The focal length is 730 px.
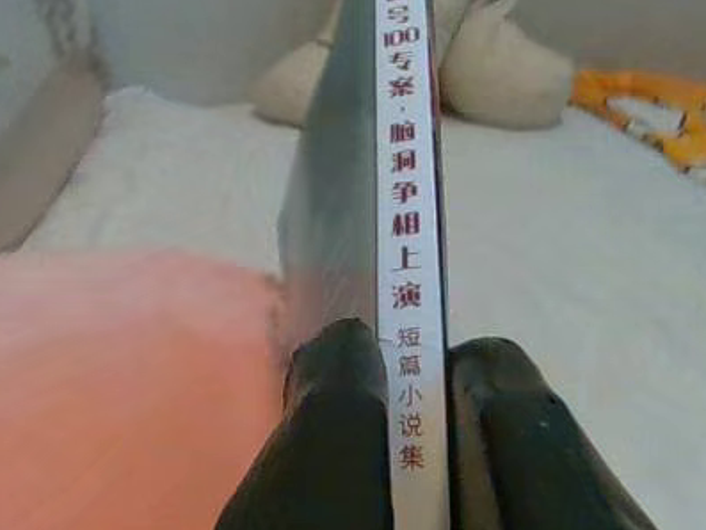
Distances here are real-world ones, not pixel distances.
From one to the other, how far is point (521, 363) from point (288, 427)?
3.0 centimetres

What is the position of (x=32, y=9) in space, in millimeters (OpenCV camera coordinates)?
(-379, -302, 868)

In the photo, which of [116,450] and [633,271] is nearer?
[116,450]

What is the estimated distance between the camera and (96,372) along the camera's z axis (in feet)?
0.828

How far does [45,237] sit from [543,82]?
0.719m

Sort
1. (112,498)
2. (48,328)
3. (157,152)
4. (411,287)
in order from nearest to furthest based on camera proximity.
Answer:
(411,287) < (112,498) < (48,328) < (157,152)

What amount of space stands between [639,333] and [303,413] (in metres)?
0.553

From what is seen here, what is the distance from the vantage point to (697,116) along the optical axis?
1.140 meters

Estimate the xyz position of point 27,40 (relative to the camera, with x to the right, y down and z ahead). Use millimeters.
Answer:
(-370, -255, 831)

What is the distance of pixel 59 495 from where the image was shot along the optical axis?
0.203 metres

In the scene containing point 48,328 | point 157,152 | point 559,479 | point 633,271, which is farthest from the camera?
point 157,152

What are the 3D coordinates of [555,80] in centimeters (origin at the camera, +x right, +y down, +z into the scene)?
(29.4, -26.6, 106.0)

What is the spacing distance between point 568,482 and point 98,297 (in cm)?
26.9

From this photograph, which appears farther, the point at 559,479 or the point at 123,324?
the point at 123,324

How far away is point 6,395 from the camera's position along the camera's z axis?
0.235 metres

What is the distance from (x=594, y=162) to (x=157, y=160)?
1.842ft

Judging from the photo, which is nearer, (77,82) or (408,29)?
(408,29)

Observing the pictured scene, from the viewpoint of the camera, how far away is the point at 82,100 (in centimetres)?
98.8

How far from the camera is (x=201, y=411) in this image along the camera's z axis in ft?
0.802

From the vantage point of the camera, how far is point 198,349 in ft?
0.900

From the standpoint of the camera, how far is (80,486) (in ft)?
0.682

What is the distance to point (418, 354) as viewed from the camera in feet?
0.302

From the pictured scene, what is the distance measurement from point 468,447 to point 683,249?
729 millimetres
